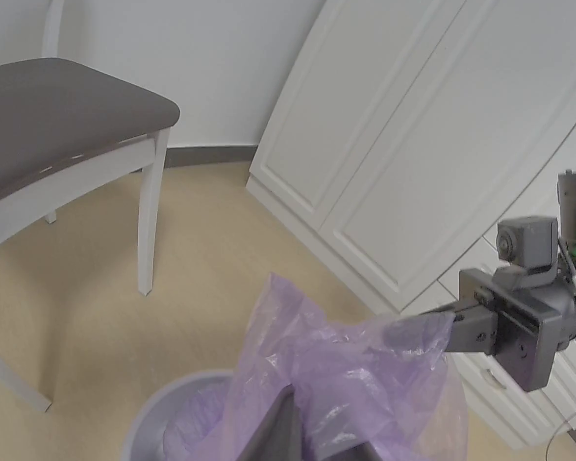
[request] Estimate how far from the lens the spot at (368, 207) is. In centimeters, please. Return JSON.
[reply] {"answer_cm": 77}
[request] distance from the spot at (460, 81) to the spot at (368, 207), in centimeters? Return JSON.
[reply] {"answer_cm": 44}
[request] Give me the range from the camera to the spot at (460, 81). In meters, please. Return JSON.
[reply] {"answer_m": 0.52}
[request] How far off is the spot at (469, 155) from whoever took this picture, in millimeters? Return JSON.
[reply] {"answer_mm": 551}
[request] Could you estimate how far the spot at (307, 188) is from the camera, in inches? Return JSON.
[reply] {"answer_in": 35}
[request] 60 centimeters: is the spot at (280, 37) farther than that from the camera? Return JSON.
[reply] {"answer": true}
